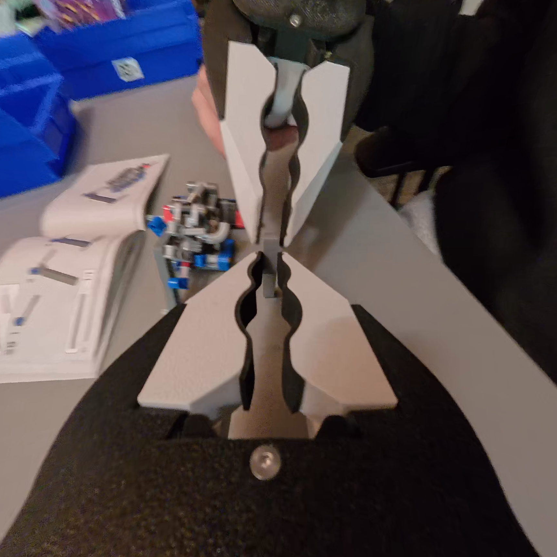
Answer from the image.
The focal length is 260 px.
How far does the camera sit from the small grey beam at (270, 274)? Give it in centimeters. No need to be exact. approximately 15 cm
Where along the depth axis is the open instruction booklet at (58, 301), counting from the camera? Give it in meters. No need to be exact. approximately 0.19 m
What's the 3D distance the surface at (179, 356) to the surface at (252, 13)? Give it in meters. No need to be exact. approximately 0.17 m
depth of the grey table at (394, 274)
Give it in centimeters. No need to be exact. approximately 20 cm
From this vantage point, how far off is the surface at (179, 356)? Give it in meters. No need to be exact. approximately 0.07 m
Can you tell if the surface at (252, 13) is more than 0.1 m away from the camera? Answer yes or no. yes
